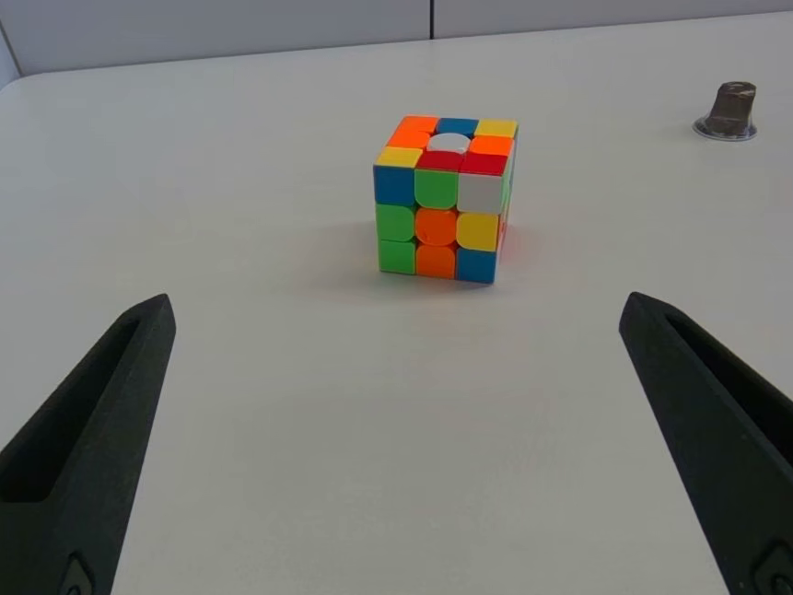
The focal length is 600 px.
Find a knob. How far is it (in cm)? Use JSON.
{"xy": [726, 110], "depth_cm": 36.8}
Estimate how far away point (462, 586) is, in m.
0.174
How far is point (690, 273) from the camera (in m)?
0.278
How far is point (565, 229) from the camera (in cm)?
31.2
